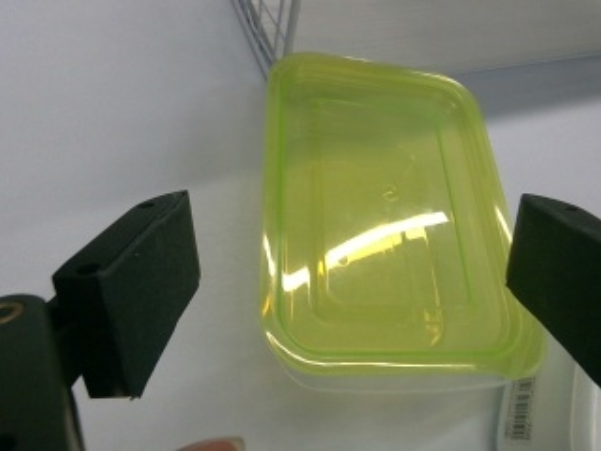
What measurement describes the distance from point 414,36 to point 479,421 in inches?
9.45

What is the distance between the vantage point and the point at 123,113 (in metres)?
0.23

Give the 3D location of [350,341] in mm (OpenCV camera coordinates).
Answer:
(24, 54, 191)

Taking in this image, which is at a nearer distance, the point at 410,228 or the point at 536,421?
the point at 536,421

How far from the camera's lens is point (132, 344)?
0.08 m

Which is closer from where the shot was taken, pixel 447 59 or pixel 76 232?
pixel 76 232

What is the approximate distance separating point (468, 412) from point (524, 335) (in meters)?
0.05

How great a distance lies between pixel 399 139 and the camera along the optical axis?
24.9 cm

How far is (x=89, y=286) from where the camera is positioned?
69mm

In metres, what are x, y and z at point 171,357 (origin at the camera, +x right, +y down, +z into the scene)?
(-0.054, 0.056, 0.177)

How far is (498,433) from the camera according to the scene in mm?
176

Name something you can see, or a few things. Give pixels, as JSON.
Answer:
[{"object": "yellow-green clear plastic container", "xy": [380, 233]}]

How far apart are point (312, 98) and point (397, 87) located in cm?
5.1

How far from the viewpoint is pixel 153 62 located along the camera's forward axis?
0.25 m

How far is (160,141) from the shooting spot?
0.732 feet

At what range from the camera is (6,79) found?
0.738 ft

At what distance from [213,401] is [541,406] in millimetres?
133

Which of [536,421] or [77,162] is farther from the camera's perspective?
[77,162]
